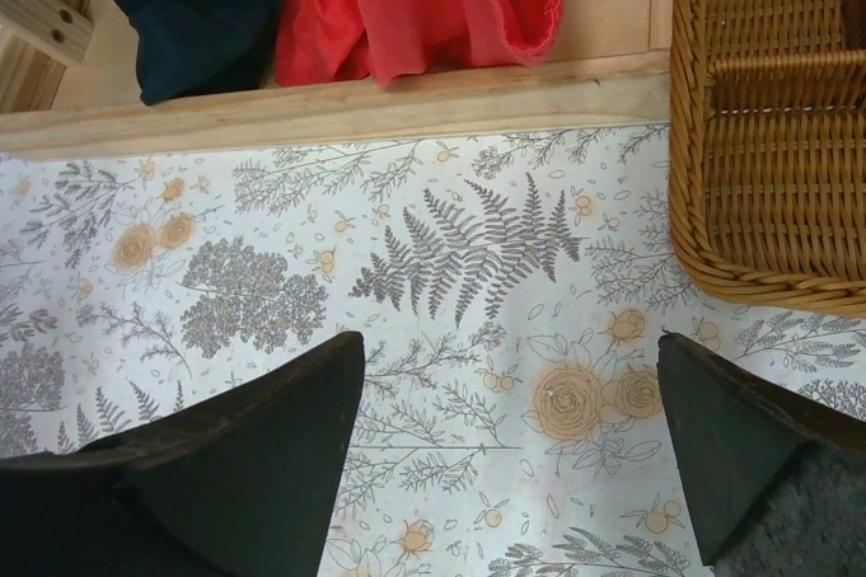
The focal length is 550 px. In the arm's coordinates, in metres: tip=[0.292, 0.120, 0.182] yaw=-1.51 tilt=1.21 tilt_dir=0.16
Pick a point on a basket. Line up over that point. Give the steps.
Basket: pixel (859, 170)
Going straight down, the gripper lands at: (593, 402)
Offset right in the picture ≈ 0.154 m
Offset up in the picture ≈ 0.122 m
Picture right, in the arm's axes = (cos(yaw), sin(yaw)) = (cos(-1.51), sin(-1.51)) = (0.061, -0.998)
Picture up, in the arm's axes = (-sin(yaw), cos(yaw)) = (0.998, 0.061)
Move = offset right × picture right + offset up × picture up = 0.154 × (0.061, -0.998) + 0.122 × (0.998, 0.061) = (0.131, -0.146) m
Goal = tip + move = (0.292, 0.120) + (0.131, -0.146) = (0.423, -0.026) m
Length of the move = √(0.131² + (-0.146)²) = 0.196 m
Lined up before moving (within 0.02 m)? 0.196 ≥ 0.02, so no
